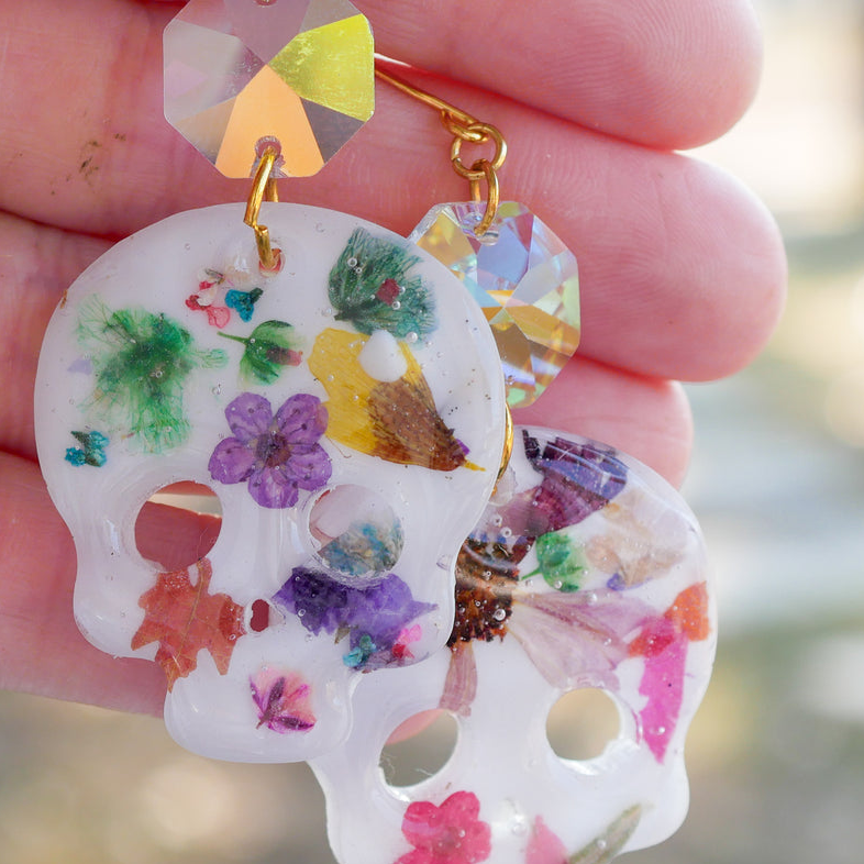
<question>i need the depth for the skull earring at pixel [533, 642]</question>
<answer>154 millimetres.</answer>
<question>What is the depth value of the white resin skull at pixel [283, 461]?</question>
<answer>144 millimetres.</answer>
<question>Estimate the true distance between the skull earring at pixel [533, 642] and the faceted glass crystal at pixel [512, 286].</question>
<answer>27 millimetres.</answer>
<question>Any idea how far the surface at [487, 786] is from the white resin skull at pixel [283, 461]?</question>
<answer>31 millimetres.</answer>
<question>Need depth of the faceted glass crystal at pixel [512, 286] from the camera.</question>
<answer>155 millimetres.</answer>
<question>In this picture, how far from the camera is the surface at [487, 786]?</question>
<answer>155 millimetres.</answer>
